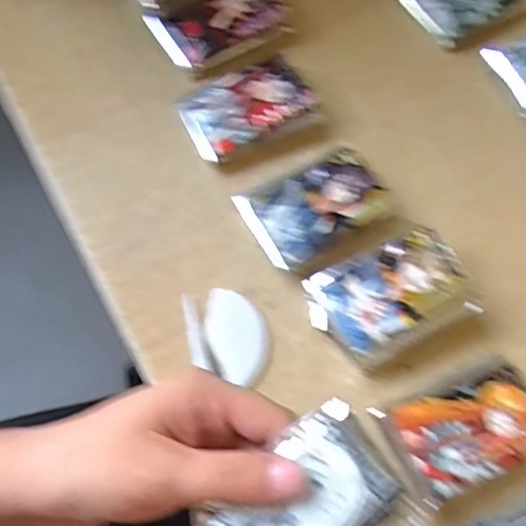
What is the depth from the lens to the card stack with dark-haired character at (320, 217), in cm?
40.9
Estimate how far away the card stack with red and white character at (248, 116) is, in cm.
42.9
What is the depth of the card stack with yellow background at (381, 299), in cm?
38.6
